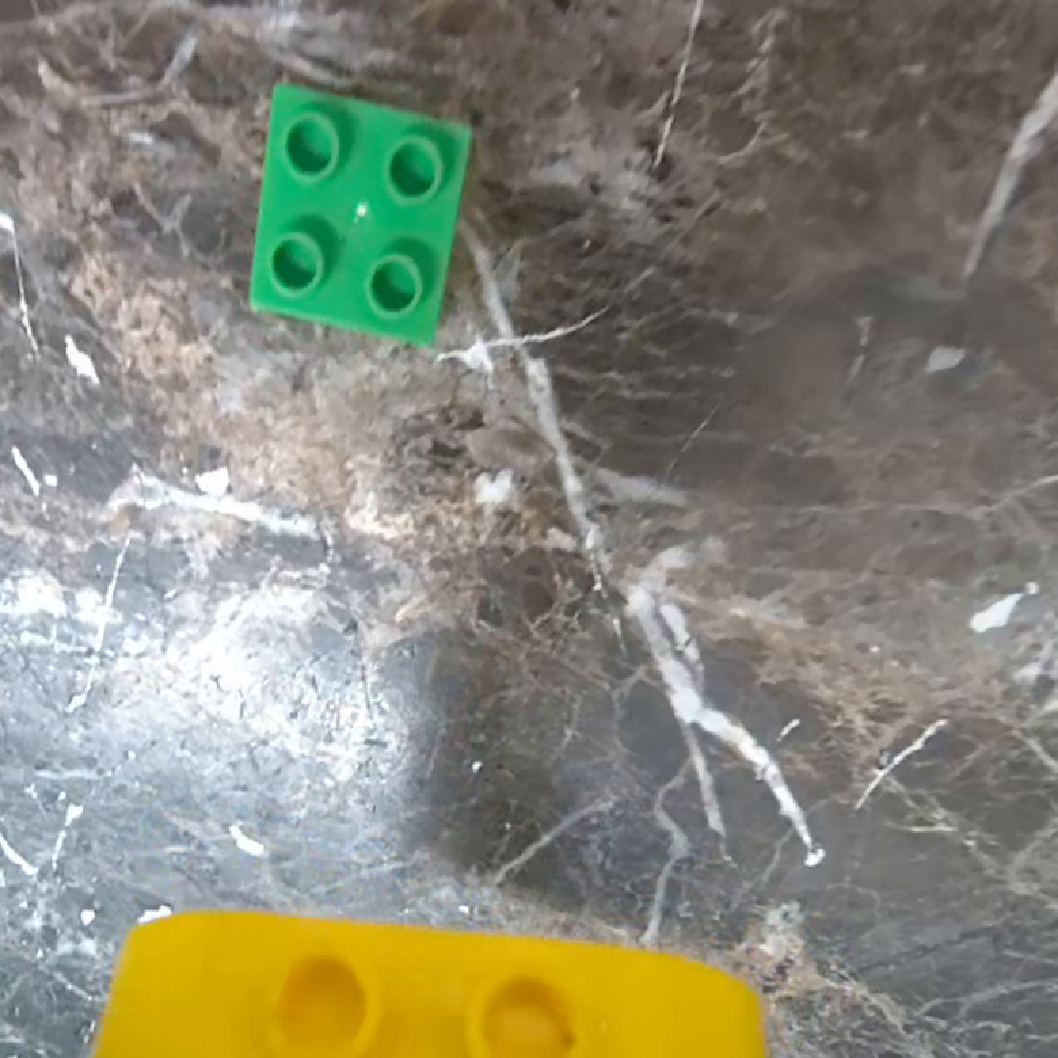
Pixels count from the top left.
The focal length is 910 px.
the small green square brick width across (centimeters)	3.2
